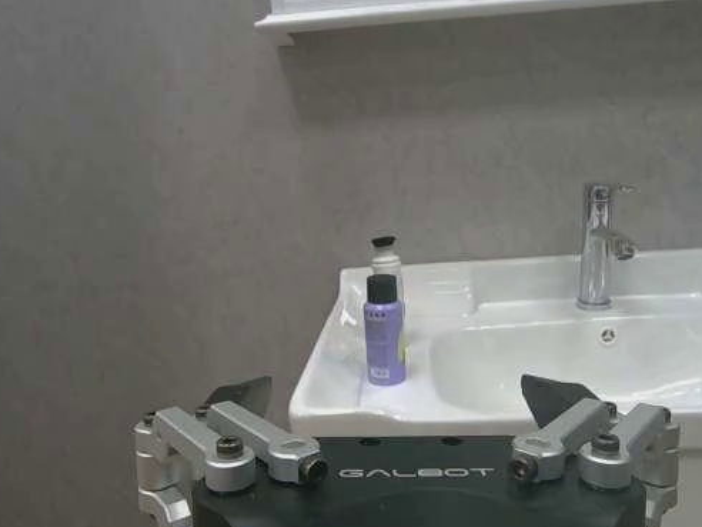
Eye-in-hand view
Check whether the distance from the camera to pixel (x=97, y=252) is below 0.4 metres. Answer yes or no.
No.
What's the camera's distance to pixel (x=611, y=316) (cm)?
80.1 centimetres.
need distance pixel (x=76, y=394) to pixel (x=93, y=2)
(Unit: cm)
67.5 centimetres.
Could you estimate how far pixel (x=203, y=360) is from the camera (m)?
0.998 metres.
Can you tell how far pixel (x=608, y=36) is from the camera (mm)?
821 millimetres.
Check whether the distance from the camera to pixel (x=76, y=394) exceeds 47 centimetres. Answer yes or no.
Yes.
